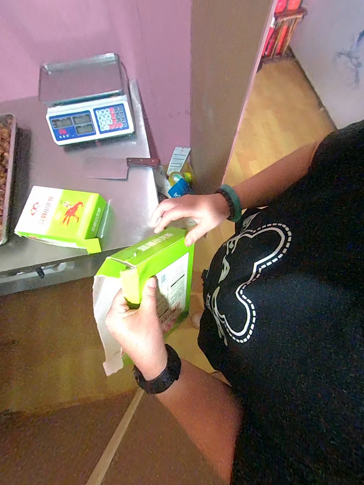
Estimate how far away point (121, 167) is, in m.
0.655
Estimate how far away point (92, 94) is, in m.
0.649
